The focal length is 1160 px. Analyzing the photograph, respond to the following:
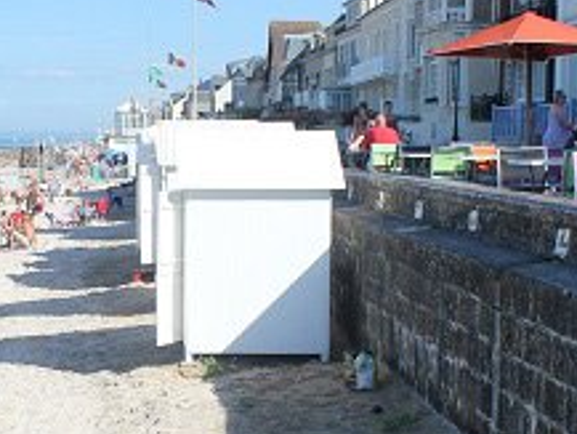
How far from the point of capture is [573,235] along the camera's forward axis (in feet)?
23.3

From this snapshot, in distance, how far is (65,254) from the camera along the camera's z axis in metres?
24.5

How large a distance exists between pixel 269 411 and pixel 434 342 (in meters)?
1.83

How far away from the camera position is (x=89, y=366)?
12648 millimetres

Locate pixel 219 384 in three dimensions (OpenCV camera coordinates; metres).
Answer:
(-0.67, 1.63, 11.24)

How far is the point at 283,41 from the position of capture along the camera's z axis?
7732cm

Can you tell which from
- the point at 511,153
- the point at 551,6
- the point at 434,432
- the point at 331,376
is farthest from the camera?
the point at 551,6

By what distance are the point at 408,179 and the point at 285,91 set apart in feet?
202

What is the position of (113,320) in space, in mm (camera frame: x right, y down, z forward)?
(-2347, 1391, 15341)

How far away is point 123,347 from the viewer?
13397mm

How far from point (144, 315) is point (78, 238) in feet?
42.8

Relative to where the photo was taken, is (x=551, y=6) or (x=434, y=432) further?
(x=551, y=6)

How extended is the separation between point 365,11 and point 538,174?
125 ft

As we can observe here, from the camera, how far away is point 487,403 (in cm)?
774

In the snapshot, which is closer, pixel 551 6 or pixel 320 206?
pixel 320 206

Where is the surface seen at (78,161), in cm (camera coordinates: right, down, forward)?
(-1296, -349, 7080)

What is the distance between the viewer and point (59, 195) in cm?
4586

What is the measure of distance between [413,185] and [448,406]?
2864 millimetres

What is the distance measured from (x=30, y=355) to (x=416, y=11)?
2921cm

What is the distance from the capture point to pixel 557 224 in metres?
7.34

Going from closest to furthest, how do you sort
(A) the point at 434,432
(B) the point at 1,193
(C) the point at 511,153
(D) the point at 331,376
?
1. (A) the point at 434,432
2. (D) the point at 331,376
3. (C) the point at 511,153
4. (B) the point at 1,193

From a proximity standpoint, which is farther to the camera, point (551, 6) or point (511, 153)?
point (551, 6)

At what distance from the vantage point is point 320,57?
62.5 metres
